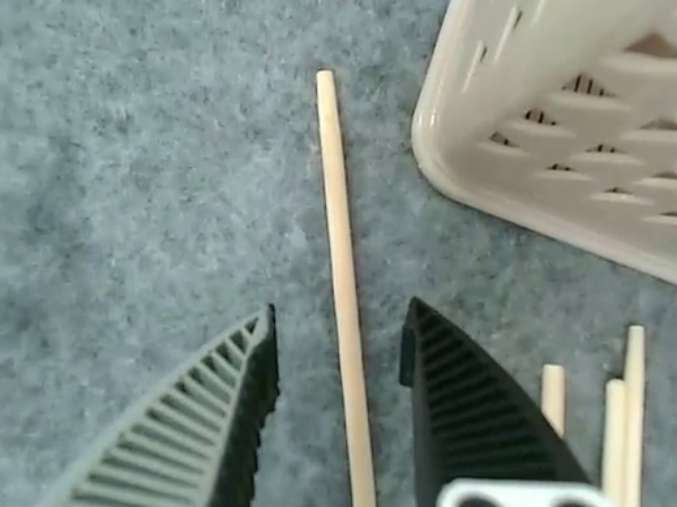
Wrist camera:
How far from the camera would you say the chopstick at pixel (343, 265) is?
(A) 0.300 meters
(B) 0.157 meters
B
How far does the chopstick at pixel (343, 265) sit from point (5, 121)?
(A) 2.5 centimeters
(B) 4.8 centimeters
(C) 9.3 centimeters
C
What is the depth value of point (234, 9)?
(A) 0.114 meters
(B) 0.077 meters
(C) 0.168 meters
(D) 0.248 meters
C
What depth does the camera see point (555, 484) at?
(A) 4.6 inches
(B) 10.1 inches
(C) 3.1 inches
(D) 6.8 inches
C
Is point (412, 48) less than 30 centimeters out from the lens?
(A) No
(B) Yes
B
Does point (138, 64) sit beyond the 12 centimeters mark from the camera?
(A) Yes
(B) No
A
